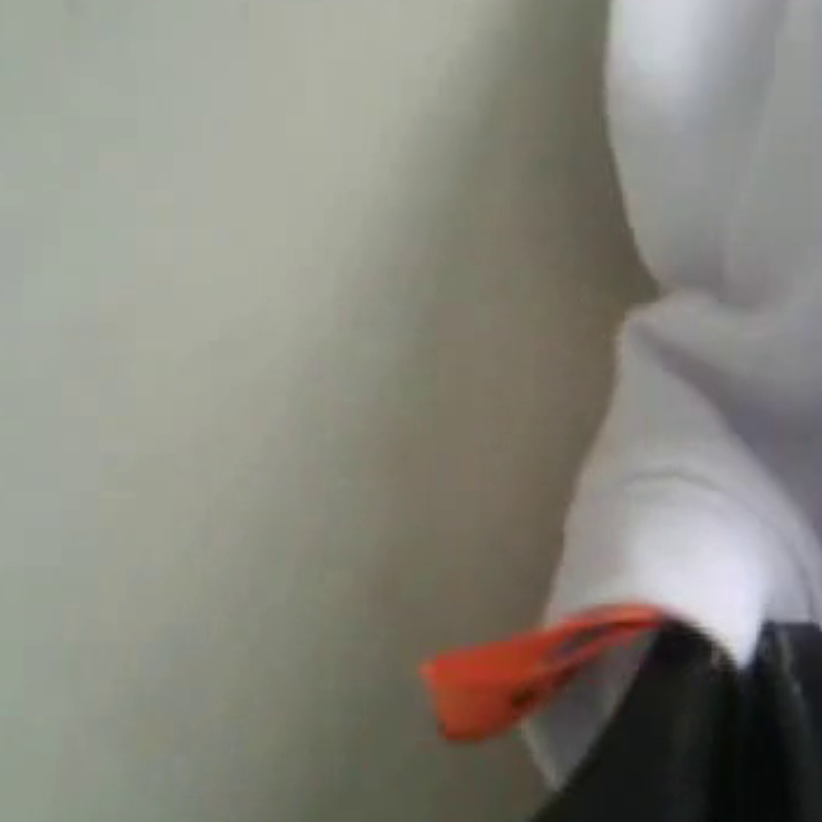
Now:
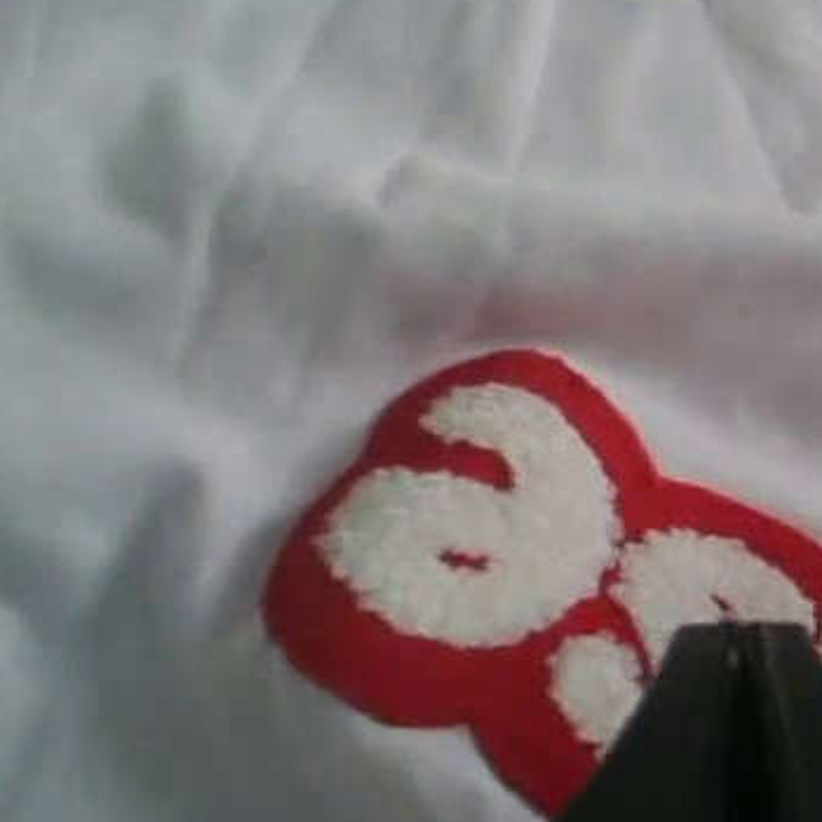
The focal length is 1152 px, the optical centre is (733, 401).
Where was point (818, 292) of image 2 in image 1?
out of view
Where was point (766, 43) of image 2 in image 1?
out of view
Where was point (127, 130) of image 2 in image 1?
out of view
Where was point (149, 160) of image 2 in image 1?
out of view
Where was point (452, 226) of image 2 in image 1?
out of view
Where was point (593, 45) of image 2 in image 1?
out of view
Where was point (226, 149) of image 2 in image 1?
out of view
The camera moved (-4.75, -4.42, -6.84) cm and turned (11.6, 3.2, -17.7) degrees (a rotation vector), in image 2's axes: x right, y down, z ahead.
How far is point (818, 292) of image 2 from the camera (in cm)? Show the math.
Same point in image 1: out of view, so can't triangulate
Depth by eye ≈ 23.0 cm
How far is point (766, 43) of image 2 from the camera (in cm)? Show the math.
Same point in image 1: out of view, so can't triangulate
Depth by eye ≈ 23.4 cm
